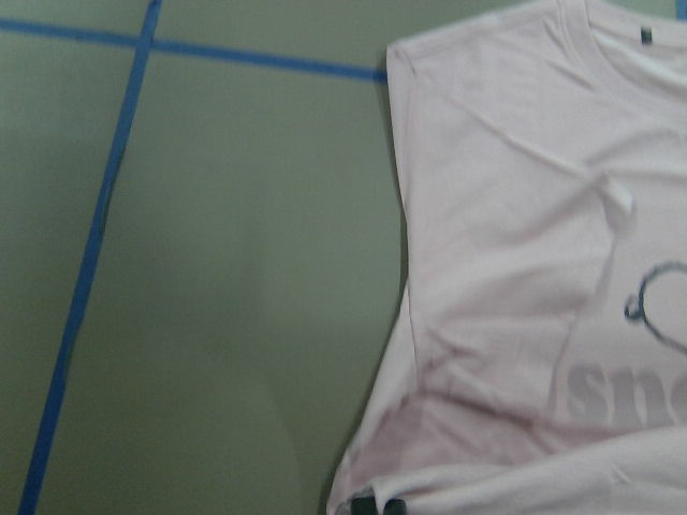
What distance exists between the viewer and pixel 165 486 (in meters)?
0.30

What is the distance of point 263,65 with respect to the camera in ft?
1.20

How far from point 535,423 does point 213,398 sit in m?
0.20

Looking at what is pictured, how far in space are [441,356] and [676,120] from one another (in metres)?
0.25

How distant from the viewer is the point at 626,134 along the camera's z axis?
1.179ft

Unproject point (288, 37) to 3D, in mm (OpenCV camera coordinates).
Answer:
(-41, -166, 371)

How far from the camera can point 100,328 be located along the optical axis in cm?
32.0

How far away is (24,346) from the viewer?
12.45 inches

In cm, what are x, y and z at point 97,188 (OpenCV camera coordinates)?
(-16.8, -4.9, 34.0)

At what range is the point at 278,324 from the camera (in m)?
0.33

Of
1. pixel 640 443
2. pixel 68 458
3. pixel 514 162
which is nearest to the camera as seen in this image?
pixel 640 443

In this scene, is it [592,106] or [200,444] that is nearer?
[200,444]

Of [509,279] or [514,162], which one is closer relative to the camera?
[509,279]

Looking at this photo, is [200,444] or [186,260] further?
[186,260]

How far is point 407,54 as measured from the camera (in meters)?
0.37

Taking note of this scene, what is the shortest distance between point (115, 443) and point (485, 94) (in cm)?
34.1

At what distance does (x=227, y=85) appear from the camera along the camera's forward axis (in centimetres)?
36.1

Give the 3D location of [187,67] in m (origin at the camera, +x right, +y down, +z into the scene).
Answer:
(-0.114, -0.141, 0.364)

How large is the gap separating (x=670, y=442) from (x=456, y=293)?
0.458 feet

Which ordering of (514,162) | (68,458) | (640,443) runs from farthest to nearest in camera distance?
(514,162) > (68,458) > (640,443)

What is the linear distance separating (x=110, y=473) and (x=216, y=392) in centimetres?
7.8

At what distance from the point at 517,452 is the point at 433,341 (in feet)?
0.28

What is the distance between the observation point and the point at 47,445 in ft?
0.99
